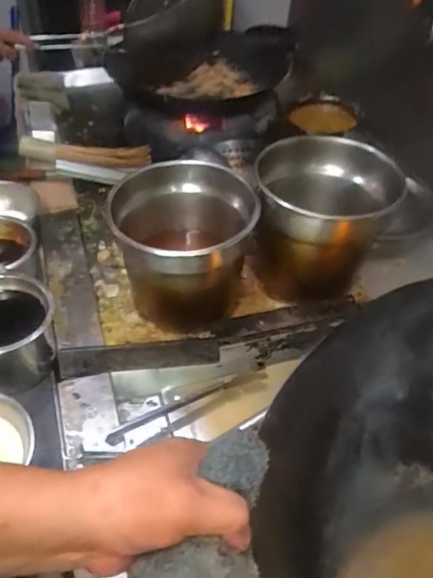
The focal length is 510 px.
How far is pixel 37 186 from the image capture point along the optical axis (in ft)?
3.716

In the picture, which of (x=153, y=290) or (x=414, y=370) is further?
(x=153, y=290)

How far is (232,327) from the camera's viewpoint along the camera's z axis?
2.810ft

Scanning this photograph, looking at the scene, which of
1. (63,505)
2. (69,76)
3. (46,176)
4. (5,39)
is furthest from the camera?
(69,76)

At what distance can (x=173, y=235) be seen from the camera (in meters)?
0.942

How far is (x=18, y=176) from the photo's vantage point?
45.36 inches

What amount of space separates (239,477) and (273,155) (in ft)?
2.294

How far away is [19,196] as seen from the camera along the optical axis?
1039 mm

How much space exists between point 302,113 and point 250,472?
1.101 meters

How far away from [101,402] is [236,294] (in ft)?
0.879

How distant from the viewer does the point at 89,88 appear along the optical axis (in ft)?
5.560

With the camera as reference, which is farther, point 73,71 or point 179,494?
point 73,71

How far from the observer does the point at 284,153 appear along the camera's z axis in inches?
36.05

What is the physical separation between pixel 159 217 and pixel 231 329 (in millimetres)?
242

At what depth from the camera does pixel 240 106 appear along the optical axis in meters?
1.258

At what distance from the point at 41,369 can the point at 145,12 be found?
71.8cm

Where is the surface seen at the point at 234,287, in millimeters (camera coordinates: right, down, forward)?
(28, -3, 815)

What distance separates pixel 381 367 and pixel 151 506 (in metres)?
0.260

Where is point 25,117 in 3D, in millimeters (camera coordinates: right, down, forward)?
(-539, -482, 1411)

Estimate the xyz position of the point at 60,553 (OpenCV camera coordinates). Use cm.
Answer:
(-9.1, 15.5, 29.3)

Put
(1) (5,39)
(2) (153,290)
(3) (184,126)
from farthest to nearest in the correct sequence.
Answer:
(3) (184,126) > (1) (5,39) > (2) (153,290)

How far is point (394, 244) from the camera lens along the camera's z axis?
1.067 m

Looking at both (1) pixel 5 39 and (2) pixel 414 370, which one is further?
(1) pixel 5 39
